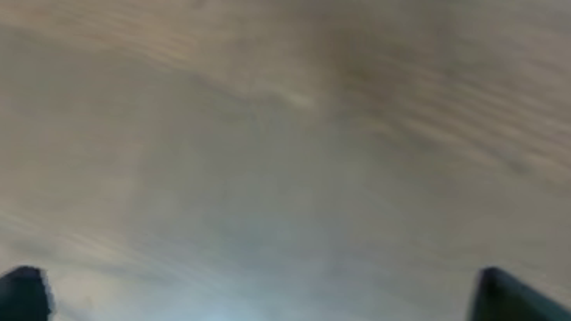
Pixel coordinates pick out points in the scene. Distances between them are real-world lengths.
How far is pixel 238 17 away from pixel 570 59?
307 mm

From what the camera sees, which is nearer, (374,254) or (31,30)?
(374,254)

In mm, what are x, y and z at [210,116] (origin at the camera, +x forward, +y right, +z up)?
(467, -70, 42)

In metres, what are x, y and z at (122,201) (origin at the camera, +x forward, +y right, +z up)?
(0.455, -0.149, -0.037)

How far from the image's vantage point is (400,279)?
1.438 feet

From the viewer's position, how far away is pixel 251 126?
464mm

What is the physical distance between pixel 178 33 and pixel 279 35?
99 millimetres

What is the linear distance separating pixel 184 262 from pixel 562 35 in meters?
0.399

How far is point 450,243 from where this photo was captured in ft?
1.451

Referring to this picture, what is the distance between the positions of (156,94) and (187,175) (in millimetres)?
84

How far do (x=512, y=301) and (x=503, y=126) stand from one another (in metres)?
0.407

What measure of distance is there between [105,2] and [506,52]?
0.391 m

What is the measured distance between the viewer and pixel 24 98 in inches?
18.70

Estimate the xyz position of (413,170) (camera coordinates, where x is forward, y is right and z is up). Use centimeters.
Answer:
(45.3, 11.1, -0.8)

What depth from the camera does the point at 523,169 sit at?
17.77 inches

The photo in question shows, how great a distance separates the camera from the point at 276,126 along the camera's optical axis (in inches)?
18.24

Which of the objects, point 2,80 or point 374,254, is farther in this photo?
point 2,80

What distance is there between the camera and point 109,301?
0.441 m

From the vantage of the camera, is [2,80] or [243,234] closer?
[243,234]

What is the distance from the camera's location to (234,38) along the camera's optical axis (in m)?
0.479

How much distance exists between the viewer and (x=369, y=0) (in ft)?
1.582
